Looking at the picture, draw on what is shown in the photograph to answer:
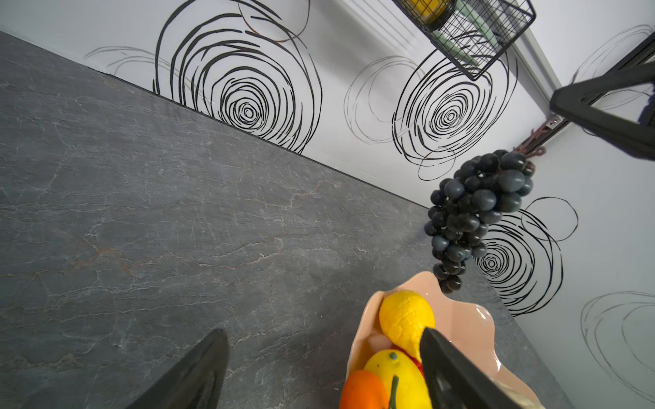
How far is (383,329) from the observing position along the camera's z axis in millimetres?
230

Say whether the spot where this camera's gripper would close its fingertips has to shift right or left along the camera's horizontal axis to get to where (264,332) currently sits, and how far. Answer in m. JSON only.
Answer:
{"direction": "left", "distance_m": 0.064}

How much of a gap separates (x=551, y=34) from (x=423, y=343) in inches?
28.84

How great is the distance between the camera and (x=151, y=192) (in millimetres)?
272

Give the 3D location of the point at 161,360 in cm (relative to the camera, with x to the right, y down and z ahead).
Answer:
(-13.3, 11.6, 18.5)

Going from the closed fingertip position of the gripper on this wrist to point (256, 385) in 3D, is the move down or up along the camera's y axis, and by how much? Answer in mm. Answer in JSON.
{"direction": "down", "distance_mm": 102}

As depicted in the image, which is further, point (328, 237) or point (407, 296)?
point (328, 237)

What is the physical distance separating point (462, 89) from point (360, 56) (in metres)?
0.281

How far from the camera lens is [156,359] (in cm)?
18.4

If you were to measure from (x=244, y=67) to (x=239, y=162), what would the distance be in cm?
18.1

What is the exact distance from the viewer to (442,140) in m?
0.648

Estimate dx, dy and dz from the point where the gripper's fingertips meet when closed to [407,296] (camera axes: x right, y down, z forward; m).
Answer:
(0.086, 0.035, 0.144)

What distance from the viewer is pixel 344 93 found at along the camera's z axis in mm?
506

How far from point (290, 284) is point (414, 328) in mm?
153

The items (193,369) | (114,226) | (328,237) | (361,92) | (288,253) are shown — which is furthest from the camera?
(361,92)

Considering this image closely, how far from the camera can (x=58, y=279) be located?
0.182m

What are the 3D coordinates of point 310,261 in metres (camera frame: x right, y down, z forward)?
(-0.023, 0.074, 0.340)

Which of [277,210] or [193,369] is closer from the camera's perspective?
[193,369]

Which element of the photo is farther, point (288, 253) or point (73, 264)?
point (288, 253)

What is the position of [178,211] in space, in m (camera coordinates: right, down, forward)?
(-0.177, 0.004, 0.275)

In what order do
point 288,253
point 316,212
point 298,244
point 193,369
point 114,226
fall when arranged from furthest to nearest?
point 316,212
point 298,244
point 288,253
point 114,226
point 193,369

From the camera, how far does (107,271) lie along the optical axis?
0.662 feet

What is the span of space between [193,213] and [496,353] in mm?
600

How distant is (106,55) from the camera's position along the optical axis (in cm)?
37.2

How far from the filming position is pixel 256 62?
43.3 cm

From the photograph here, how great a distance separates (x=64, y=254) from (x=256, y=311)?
17.1 cm

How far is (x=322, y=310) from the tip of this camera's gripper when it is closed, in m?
0.217
